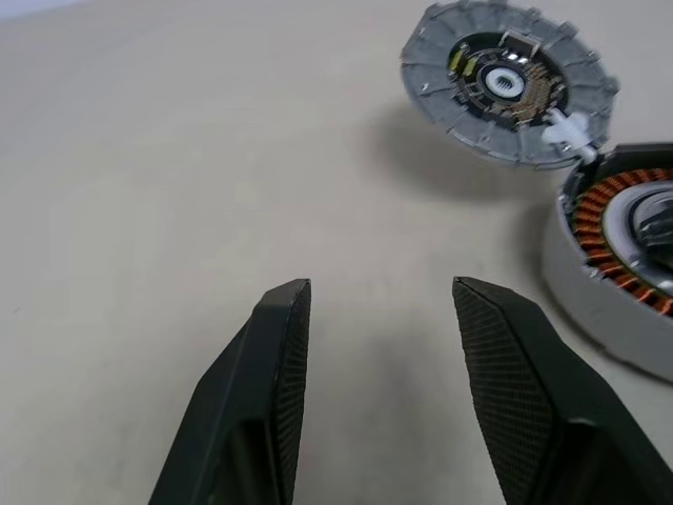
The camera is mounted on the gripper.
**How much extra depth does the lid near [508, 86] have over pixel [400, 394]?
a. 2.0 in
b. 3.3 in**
a

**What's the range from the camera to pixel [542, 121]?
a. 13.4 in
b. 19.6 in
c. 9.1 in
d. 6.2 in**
d

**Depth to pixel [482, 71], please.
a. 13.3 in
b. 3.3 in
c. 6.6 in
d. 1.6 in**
c

